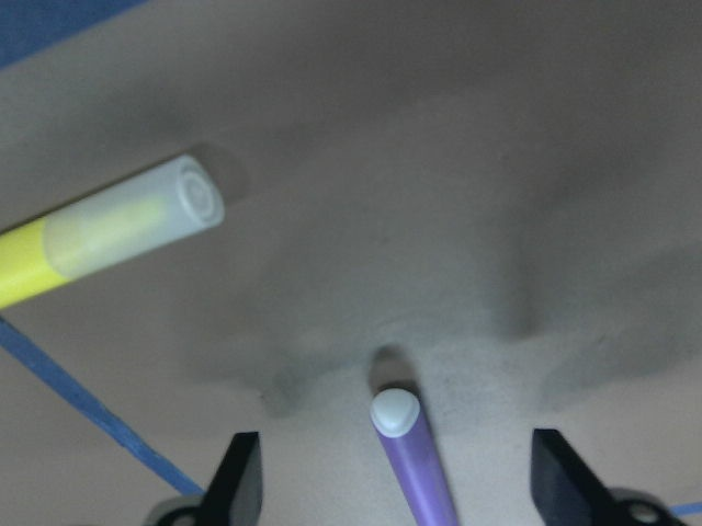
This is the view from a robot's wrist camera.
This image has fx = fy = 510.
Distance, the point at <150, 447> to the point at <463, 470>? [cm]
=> 11.3
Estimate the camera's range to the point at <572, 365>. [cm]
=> 15.0
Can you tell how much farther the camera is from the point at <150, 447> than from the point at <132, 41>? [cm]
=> 8.6
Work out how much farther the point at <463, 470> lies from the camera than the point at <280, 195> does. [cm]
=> 7.4
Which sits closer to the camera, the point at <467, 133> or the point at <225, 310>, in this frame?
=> point at <467, 133>
